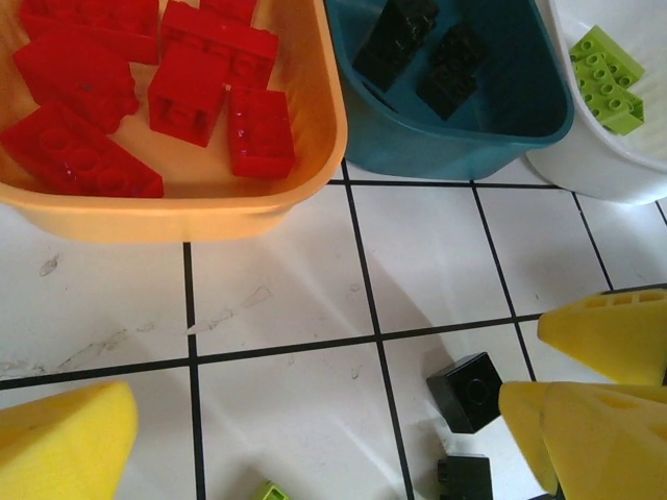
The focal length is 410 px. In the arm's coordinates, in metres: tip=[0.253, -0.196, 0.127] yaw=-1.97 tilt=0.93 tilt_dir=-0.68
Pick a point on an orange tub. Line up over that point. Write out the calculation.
Orange tub: at (206, 203)
Going straight down, the gripper lands at: (249, 419)
Gap right in the picture ≈ -0.034 m
Gap up in the picture ≈ 0.075 m
Picture right, in the arm's axes = (cos(yaw), sin(yaw)) = (cos(-1.97), sin(-1.97)) = (-0.389, -0.921)
Picture up, in the arm's axes = (-sin(yaw), cos(yaw)) = (0.921, -0.389)
Move = gap right × picture right + gap up × picture up = -0.034 × (-0.389, -0.921) + 0.075 × (0.921, -0.389) = (0.082, 0.002) m
Goal = tip + move = (0.253, -0.196) + (0.082, 0.002) = (0.335, -0.194) m
Length of the move = √(0.082² + 0.002²) = 0.082 m
Lined up to begin with (within 0.02 m)? 0.082 ≥ 0.02, so no
